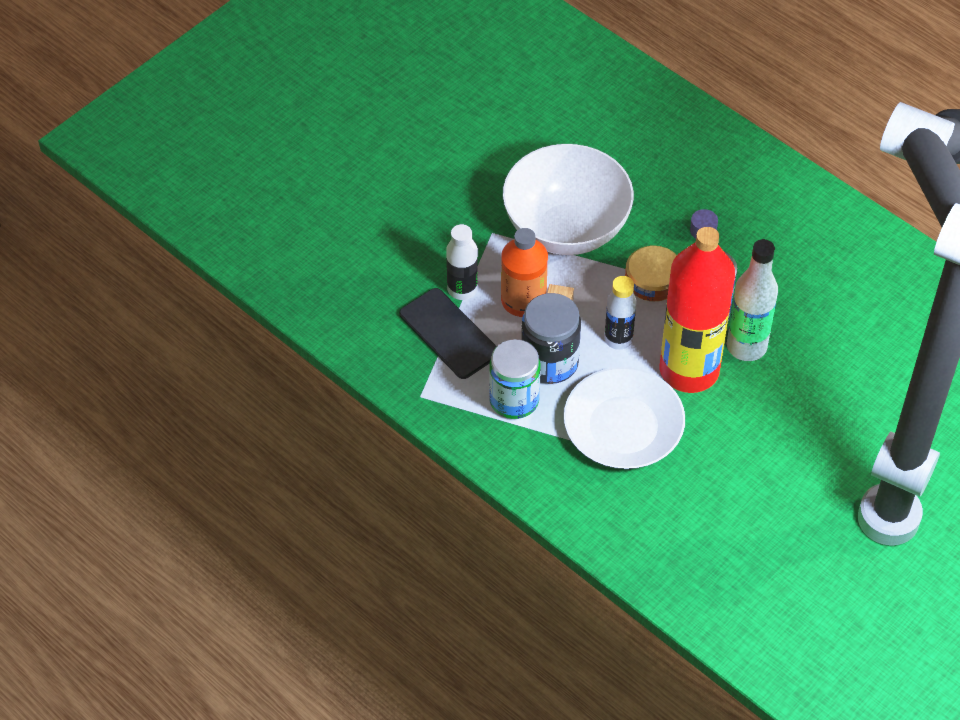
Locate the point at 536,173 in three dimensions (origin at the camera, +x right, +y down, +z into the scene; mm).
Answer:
(87, -287, 3185)

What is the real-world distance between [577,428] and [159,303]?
4.078ft

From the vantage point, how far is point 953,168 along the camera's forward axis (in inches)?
96.38

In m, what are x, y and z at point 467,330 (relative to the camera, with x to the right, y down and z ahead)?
(-0.018, -0.043, 3.057)

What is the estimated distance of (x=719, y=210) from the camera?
319.6cm

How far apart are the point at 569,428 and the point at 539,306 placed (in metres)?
0.178

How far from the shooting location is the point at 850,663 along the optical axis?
2.753 m

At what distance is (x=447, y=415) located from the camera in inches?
117.38

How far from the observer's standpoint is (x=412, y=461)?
371.9 centimetres

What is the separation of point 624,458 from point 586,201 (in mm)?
471

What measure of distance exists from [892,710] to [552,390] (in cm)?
66.8

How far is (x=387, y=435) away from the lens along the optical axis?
3751 millimetres

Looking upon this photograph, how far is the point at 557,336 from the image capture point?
291.5cm

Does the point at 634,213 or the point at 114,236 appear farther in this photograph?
the point at 114,236

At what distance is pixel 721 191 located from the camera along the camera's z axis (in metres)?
3.218

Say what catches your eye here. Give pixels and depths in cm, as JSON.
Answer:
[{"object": "jar", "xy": [514, 379], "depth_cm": 289.2}, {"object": "bowl", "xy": [568, 197], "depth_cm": 320.2}]

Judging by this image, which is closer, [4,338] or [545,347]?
[545,347]

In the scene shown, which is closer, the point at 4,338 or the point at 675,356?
the point at 675,356
